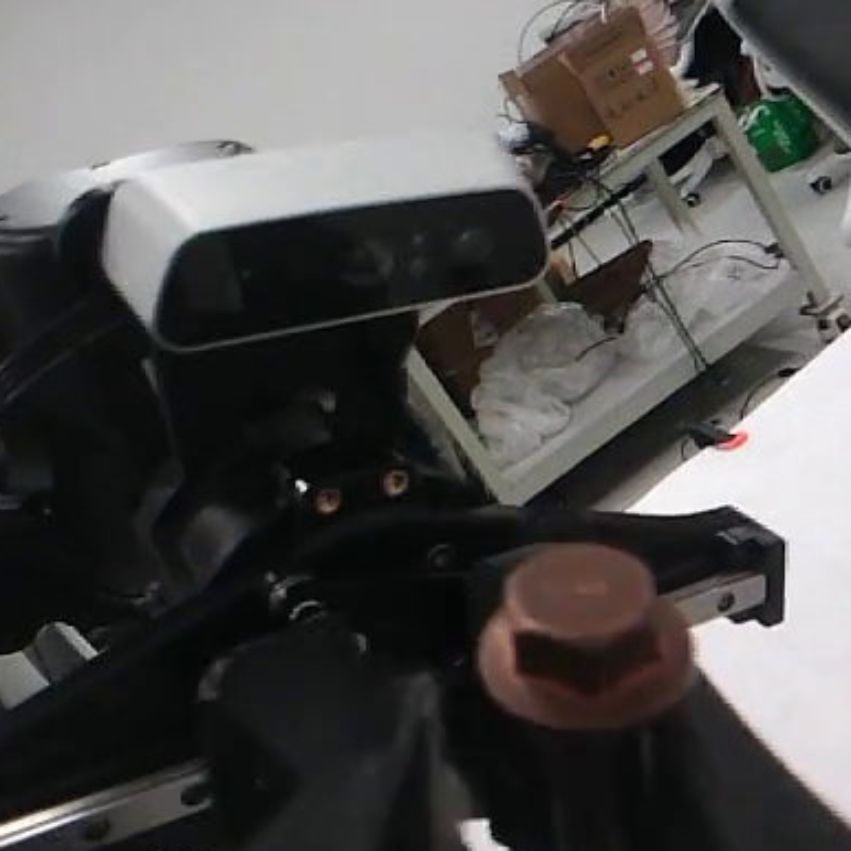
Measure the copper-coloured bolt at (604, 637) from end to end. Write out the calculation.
Physical size ≈ 1.8 cm
Edges: (481, 637), (688, 637)
Size in pixels = 688 - 481 = 207 px
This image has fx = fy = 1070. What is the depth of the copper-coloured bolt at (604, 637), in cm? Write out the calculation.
Depth = focal length × physical size / size in pixels = 1070 × 1.8 / 207 = 9.3 cm
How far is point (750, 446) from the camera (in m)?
0.755
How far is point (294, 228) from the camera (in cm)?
17.3
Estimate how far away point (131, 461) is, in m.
0.230
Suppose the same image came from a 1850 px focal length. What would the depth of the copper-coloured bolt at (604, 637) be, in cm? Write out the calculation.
Depth = focal length × physical size / size in pixels = 1850 × 1.8 / 207 = 16.1 cm
